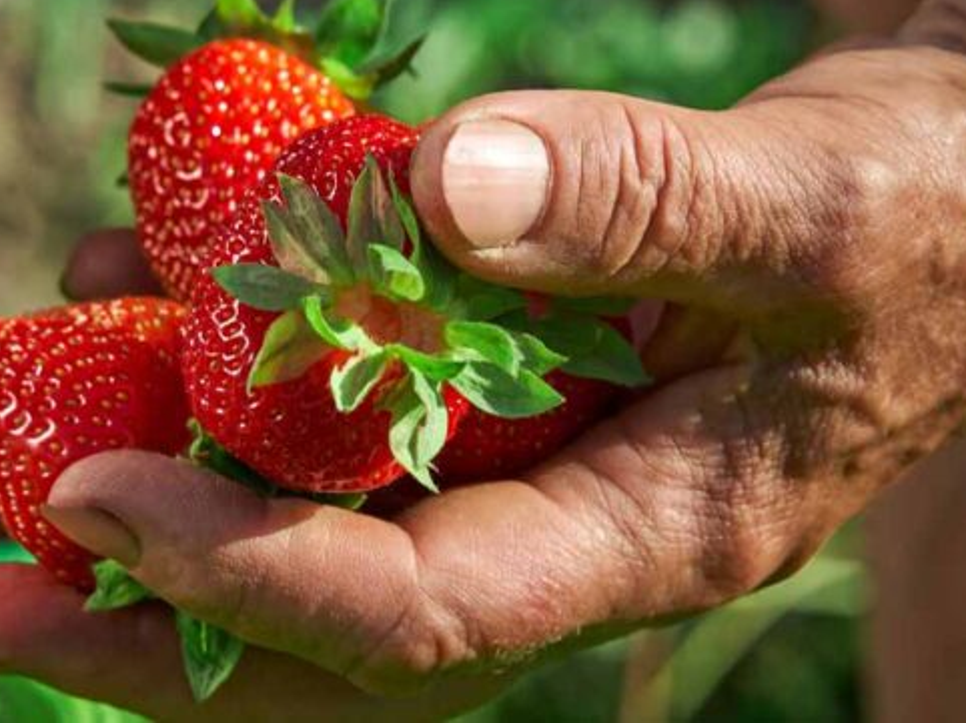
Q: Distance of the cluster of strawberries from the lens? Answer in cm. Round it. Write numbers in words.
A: forty-five centimetres
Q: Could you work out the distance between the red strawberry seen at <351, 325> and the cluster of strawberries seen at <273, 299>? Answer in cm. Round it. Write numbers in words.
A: one centimetre
